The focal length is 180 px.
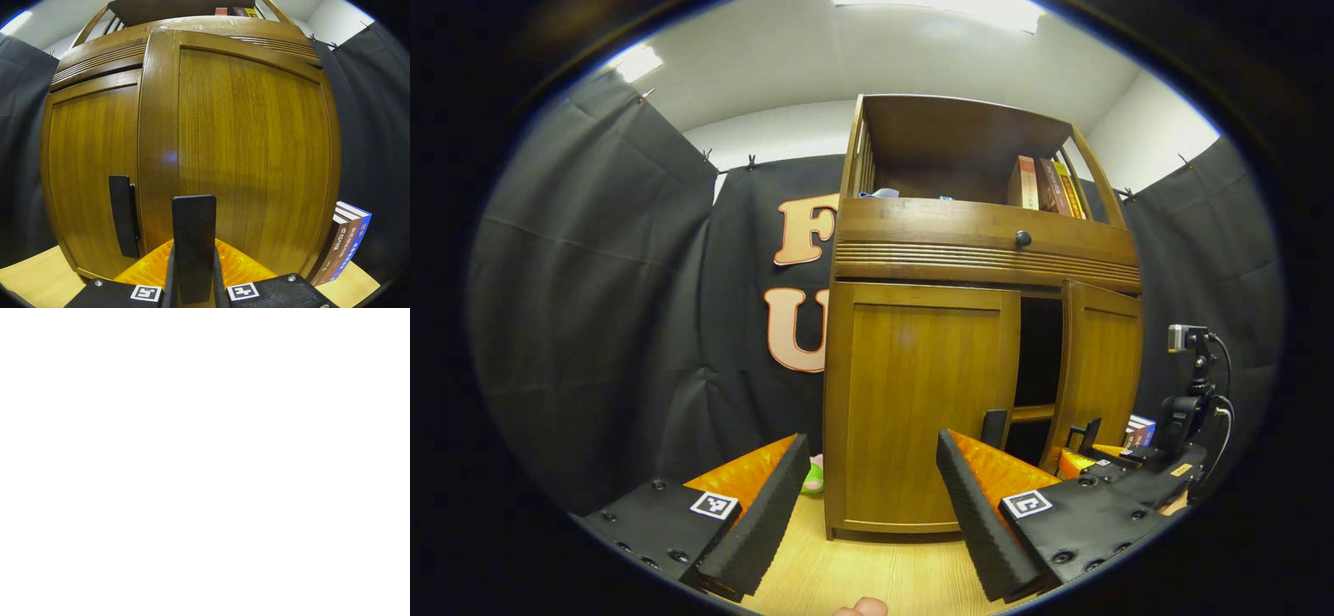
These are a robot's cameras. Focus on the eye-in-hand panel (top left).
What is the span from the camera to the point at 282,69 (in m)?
0.204

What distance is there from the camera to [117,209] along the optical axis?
0.202 metres

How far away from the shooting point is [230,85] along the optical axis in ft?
0.612

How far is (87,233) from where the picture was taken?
24.7 cm

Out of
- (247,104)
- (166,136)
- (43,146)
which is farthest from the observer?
(43,146)

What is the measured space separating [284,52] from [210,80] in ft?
0.579

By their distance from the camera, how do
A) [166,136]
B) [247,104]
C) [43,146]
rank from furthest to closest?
[43,146]
[247,104]
[166,136]

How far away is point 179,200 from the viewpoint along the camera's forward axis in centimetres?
11.5

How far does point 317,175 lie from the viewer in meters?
0.219

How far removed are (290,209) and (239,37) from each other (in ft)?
1.084

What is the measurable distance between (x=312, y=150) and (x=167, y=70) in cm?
22.5

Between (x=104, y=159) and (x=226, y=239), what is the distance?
23.0 cm

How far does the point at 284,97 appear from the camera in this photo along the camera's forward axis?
0.205 meters

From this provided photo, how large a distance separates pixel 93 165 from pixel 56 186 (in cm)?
12.4

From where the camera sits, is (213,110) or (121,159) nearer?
(213,110)

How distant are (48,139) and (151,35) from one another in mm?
304

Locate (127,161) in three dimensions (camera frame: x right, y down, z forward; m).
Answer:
(-0.118, 0.011, 0.241)

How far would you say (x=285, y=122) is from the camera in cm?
20.5

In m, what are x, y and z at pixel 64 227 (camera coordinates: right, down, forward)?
(-0.310, 0.185, 0.245)

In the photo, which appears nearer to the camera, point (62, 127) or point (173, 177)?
point (173, 177)

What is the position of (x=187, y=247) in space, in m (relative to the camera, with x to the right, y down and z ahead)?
(-0.011, 0.079, 0.108)

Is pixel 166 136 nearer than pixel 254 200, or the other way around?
pixel 166 136

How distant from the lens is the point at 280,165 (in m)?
0.203
